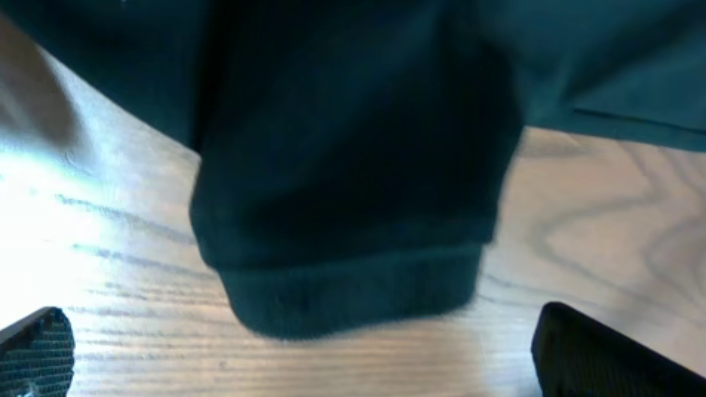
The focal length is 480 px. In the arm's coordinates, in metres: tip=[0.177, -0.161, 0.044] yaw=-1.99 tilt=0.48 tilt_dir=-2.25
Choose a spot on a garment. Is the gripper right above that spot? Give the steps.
Garment: pixel (340, 34)
Where the gripper would land: (279, 314)
Error right in the picture: about 0.028 m
Error up in the picture: about 0.046 m
Picture right, in the arm's axes = (cos(yaw), sin(yaw)) = (cos(-1.99), sin(-1.99)) = (-0.407, -0.913)
Picture up, in the arm's axes = (-sin(yaw), cos(yaw)) = (0.913, -0.407)
Move = error right * picture right + error up * picture up = 0.028 * (-0.407, -0.913) + 0.046 * (0.913, -0.407) = (0.031, -0.044) m
New position = tip + move = (0.177, -0.161) + (0.031, -0.044) = (0.208, -0.205) m
Distance to move = sqrt(0.031^2 + (-0.044)^2) = 0.054 m
Lined up (within 0.02 m)? 0.054 >= 0.02, so no
